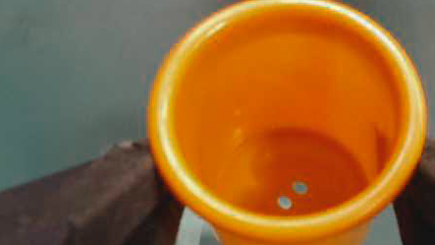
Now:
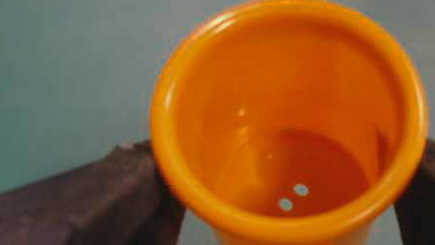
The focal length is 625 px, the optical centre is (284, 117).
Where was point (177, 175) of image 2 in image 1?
moved
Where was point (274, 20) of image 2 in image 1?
moved
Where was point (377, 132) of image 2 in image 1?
moved
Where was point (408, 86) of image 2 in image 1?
moved
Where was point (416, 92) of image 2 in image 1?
moved
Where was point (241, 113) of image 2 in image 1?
moved
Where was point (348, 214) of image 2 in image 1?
moved
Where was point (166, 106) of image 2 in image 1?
moved
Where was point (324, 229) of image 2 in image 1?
moved
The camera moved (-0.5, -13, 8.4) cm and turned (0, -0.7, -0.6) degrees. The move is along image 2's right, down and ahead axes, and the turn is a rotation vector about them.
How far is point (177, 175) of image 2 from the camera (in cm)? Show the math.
In image 1: it moved, so can't triangulate
Depth ~ 11.3 cm
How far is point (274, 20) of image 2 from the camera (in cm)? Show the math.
In image 1: it moved, so can't triangulate
Depth ~ 13.4 cm
